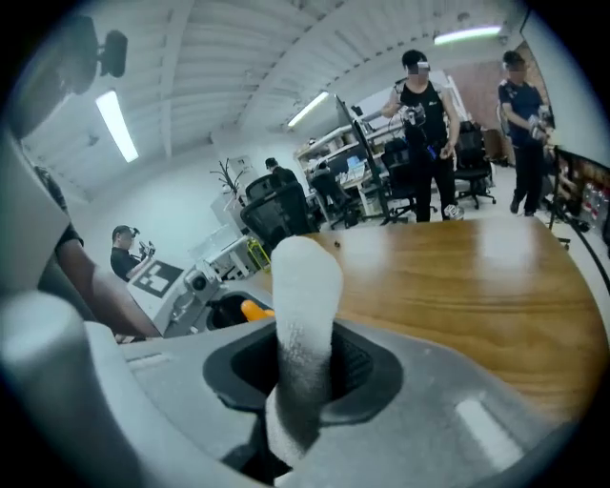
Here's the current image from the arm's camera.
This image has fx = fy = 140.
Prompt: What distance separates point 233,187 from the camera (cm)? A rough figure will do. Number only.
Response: 155

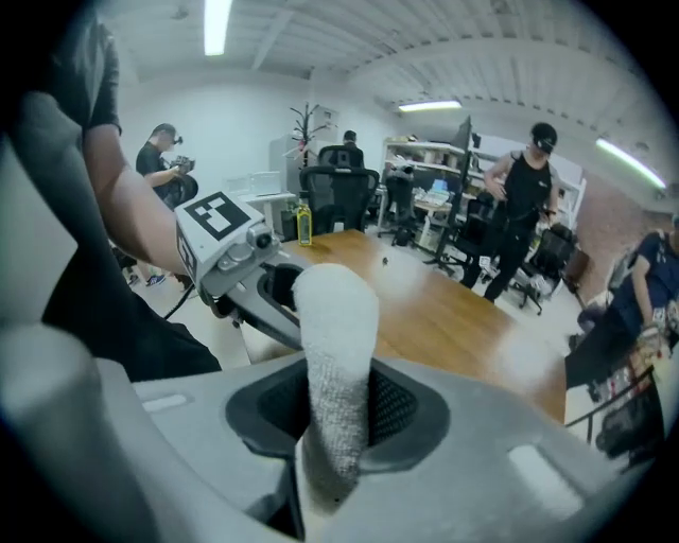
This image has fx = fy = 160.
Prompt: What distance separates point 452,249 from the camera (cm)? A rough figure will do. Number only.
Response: 229

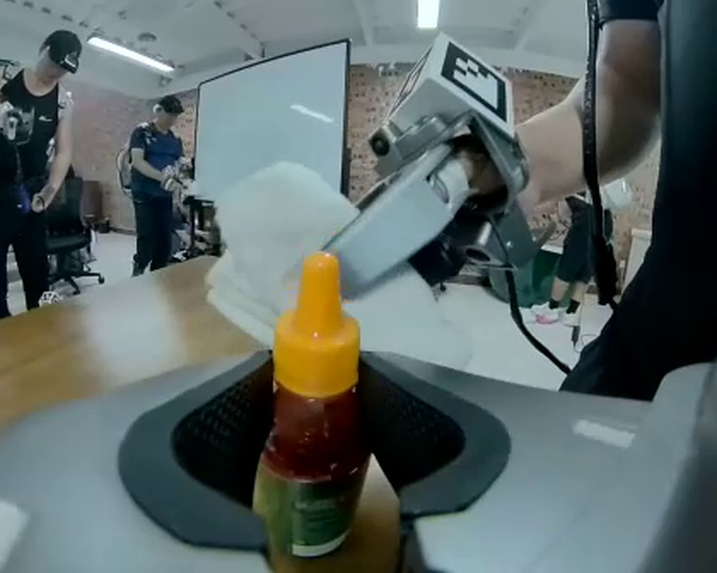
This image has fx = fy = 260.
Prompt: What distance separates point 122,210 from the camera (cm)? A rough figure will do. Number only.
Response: 322

